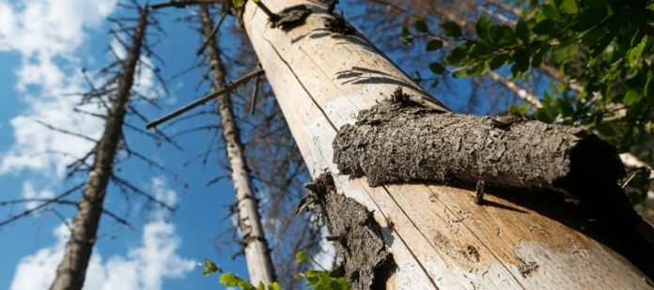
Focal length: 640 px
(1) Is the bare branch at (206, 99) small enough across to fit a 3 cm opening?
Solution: Yes.
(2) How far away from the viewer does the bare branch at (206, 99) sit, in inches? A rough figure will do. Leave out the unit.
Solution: 67
